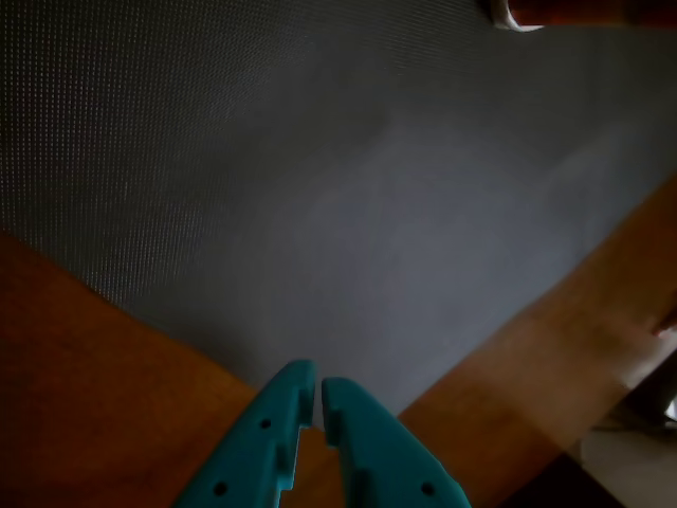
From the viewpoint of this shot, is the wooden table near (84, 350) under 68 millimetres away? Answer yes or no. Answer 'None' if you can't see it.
no
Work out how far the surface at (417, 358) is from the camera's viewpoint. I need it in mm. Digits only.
218
